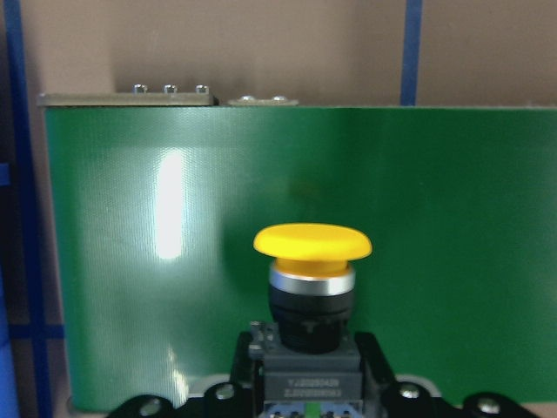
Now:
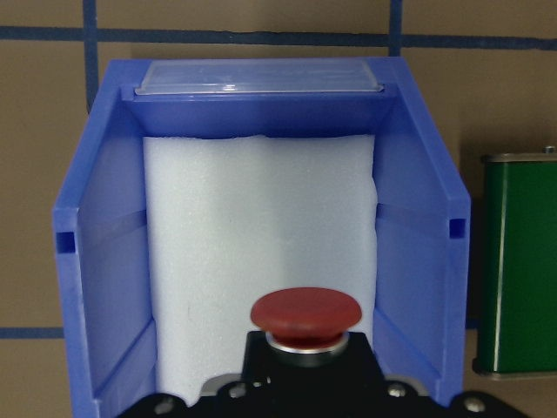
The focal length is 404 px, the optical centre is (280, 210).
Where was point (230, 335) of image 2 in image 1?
out of view
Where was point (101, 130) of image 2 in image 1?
out of view
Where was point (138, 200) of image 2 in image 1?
out of view
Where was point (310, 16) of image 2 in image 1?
out of view
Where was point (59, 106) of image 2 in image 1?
out of view
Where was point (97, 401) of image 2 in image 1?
out of view
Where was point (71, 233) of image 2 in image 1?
out of view
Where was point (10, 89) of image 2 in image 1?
out of view
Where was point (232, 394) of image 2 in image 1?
on the gripper
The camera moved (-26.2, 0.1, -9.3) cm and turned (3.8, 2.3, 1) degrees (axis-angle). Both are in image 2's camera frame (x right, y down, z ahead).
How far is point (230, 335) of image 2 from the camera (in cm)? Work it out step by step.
Match in image 1: out of view, so can't triangulate
Estimated depth ≈ 30.8 cm
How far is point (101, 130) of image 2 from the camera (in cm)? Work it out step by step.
Match in image 1: out of view, so can't triangulate
Estimated depth ≈ 22.5 cm
